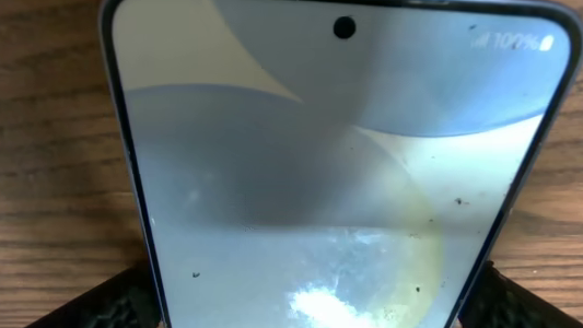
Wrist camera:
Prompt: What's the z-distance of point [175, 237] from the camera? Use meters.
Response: 0.08 m.

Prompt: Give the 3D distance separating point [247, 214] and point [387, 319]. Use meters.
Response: 0.05 m.

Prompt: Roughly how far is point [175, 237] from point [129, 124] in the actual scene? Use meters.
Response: 0.03 m.

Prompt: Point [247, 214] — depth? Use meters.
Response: 0.07 m.

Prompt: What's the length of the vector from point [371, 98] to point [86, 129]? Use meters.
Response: 0.06 m.

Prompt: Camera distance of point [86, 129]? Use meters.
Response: 0.07 m.

